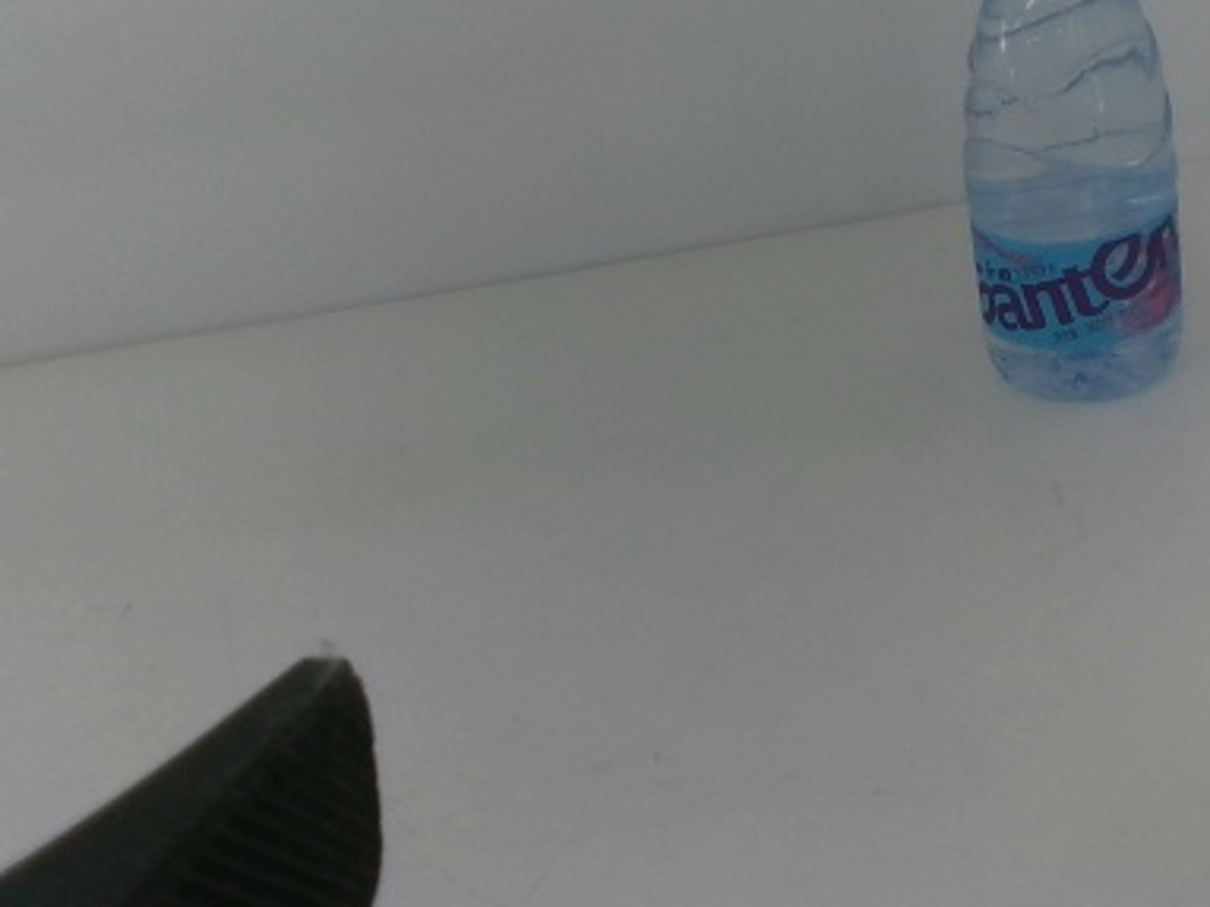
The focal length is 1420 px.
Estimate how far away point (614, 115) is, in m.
0.60
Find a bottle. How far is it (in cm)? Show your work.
Location: (1066, 99)
Opposite edges: (966, 133), (1171, 126)
Apparent size = sqrt((1171 - 966)**2 + (133 - 126)**2) = 205 px
True size ~ 6.2 cm
Distance = focal length * true size / apparent size = 1420 * 6.2 / 205 = 42.9 cm
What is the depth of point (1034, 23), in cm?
42.2
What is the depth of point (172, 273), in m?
0.64
